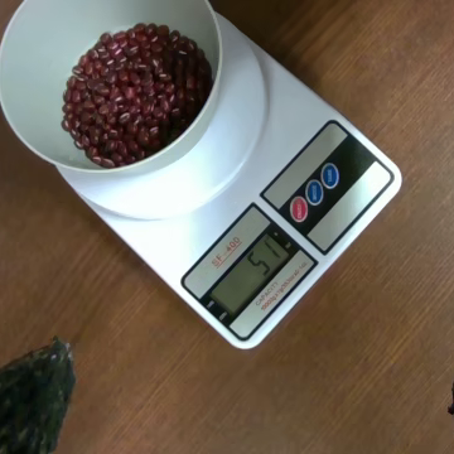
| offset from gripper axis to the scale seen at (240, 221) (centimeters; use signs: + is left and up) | (1.9, -3.6) |
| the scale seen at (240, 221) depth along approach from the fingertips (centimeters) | 16.0 |
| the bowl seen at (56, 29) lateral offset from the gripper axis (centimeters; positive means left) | 11.7 |
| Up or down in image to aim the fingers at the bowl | up |
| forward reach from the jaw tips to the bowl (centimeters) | 17.5 |
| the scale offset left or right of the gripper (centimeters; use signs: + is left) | 1.9 |
